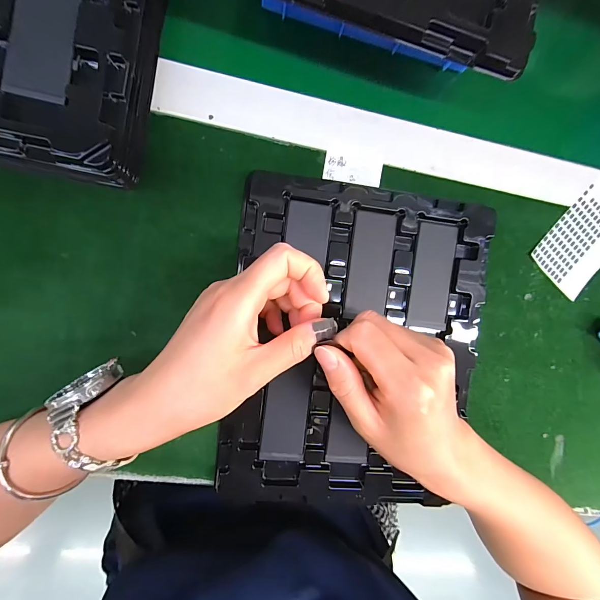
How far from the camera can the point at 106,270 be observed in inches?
10.23

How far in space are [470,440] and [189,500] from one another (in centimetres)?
25.1

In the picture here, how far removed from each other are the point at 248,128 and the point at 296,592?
1.158ft

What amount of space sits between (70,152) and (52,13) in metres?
0.087

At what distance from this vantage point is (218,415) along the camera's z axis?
0.183m

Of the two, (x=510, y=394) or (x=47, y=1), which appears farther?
(x=510, y=394)

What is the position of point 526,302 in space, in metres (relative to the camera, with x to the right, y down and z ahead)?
(0.215, 0.003, 0.307)

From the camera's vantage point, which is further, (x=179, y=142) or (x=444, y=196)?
(x=444, y=196)

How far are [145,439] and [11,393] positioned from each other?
0.490 feet

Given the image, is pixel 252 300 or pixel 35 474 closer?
pixel 252 300

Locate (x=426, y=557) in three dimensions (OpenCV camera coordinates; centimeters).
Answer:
(17.8, 36.2, 45.4)

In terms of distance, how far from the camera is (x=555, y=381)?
31.6 cm

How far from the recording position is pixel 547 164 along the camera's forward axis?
292mm

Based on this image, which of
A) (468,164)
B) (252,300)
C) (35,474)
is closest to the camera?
(252,300)

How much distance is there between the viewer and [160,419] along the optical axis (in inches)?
6.96

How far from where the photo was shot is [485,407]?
0.307 metres

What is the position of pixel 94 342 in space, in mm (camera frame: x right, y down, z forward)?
(-165, 34, 259)

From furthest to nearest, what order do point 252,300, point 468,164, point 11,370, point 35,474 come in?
point 468,164
point 11,370
point 35,474
point 252,300

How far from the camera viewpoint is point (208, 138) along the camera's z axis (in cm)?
26.1

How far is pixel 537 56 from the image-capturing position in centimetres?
37.0

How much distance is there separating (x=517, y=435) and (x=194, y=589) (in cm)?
30.5

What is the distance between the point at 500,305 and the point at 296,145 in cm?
23.5

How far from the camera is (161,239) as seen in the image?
0.262 m
